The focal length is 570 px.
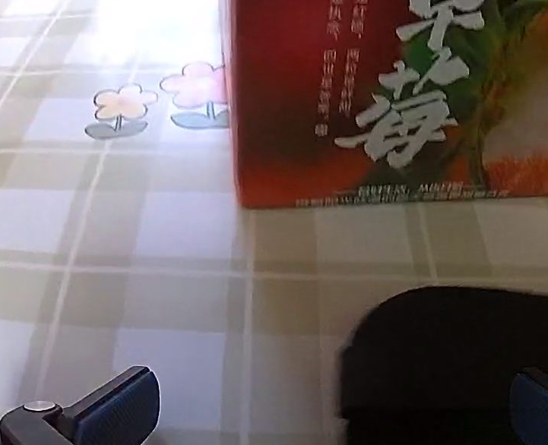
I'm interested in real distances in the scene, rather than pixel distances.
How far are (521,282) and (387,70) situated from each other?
97 millimetres

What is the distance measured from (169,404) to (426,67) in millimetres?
130

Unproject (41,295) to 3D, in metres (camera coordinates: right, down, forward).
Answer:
(-0.083, 0.025, 0.189)

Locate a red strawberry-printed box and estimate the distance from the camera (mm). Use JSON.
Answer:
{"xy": [495, 45], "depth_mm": 160}

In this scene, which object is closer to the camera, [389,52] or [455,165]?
[389,52]

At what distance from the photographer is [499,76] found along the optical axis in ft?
0.557

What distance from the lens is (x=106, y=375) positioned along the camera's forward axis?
17.1 cm

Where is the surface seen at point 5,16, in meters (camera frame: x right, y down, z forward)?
(-0.177, -0.133, 0.322)

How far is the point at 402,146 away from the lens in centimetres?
19.2

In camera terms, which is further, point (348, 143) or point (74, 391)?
point (348, 143)

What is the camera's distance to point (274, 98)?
17.4 cm

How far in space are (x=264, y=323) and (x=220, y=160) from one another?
80 mm

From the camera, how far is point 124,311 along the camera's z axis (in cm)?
18.7

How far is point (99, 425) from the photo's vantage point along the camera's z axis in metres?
0.111

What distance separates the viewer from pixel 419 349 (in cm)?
17.9

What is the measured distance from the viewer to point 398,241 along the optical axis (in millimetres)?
210

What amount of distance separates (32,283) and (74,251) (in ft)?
0.066

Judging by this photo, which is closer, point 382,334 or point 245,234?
point 382,334
